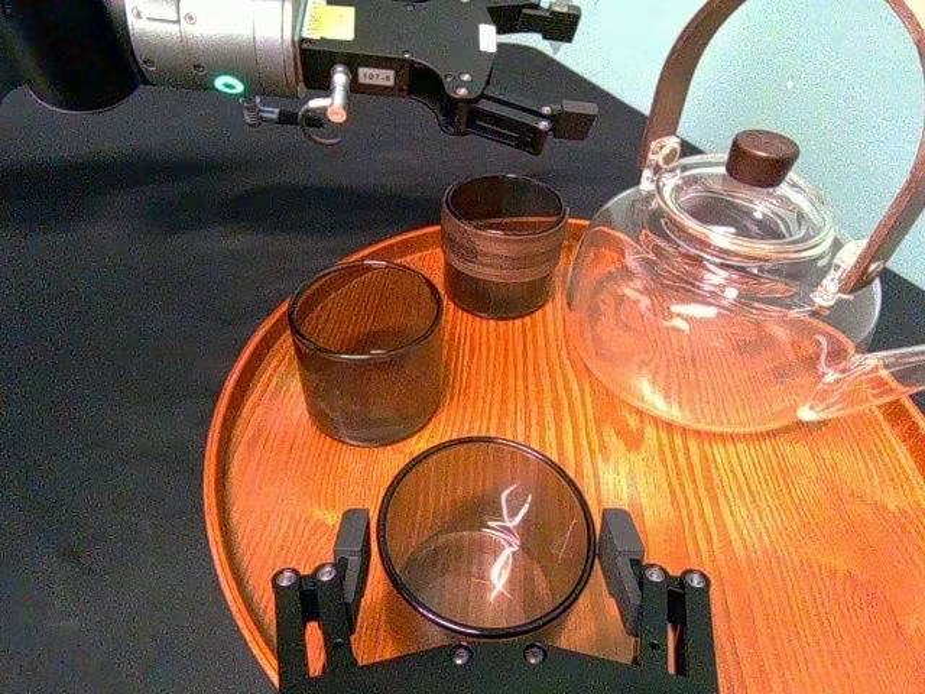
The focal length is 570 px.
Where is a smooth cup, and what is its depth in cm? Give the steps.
Pixel: (364, 318)
Edges: (364, 262), (364, 444)
Size in pixels = 444 − 262 = 182 px
Real size ≈ 8.4 cm
Depth = focal length × real size ÷ size in pixels = 570 × 8.4 ÷ 182 = 26.3 cm
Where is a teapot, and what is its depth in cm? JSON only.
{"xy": [724, 307], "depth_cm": 23.5}
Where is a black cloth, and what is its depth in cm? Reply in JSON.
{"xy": [162, 223], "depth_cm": 40.1}
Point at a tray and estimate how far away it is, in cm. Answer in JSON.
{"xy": [801, 516], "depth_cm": 24.1}
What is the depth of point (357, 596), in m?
0.156
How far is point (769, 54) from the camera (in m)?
0.451
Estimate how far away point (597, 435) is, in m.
0.271
